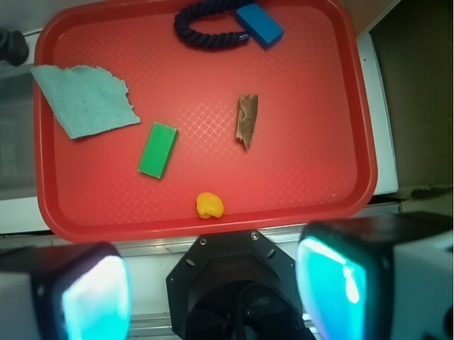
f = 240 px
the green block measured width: 30 mm
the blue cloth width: 93 mm
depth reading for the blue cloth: 275 mm
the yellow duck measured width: 31 mm
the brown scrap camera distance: 273 mm
